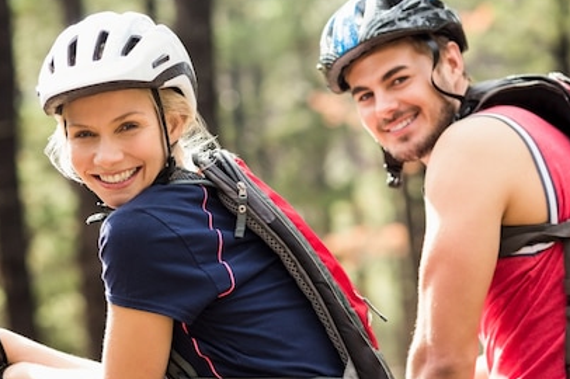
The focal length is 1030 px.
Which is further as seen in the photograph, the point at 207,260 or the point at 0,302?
the point at 0,302

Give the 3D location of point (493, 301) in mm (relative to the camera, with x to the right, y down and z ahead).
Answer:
(643, 345, 3189)

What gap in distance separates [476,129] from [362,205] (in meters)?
32.3

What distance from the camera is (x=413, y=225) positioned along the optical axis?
2091 cm

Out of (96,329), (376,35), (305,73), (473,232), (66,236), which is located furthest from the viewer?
(305,73)

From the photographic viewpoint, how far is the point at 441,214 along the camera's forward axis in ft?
9.74

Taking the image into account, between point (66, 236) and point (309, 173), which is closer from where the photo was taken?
point (66, 236)

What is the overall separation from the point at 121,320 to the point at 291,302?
1.67 feet

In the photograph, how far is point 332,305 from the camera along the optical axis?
3.05 meters

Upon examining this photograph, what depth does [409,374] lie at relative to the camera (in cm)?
306

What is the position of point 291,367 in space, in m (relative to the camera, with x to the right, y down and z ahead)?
(0.02, 0.52, 2.98)

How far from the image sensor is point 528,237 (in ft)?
9.93

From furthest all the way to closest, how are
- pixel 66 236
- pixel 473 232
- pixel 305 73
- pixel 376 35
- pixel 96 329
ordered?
pixel 305 73 → pixel 66 236 → pixel 96 329 → pixel 376 35 → pixel 473 232

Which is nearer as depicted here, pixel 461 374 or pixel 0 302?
pixel 461 374

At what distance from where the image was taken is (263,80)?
3433 cm

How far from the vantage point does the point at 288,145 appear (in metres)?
31.3

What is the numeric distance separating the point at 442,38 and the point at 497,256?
38.4 inches

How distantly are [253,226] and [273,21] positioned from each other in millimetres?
26622

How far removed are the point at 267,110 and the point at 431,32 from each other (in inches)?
1313

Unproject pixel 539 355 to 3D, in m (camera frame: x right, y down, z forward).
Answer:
(0.77, 0.51, 3.14)

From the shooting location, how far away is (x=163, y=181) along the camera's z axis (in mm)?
3232

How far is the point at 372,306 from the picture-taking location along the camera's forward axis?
3440mm

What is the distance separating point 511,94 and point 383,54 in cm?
52
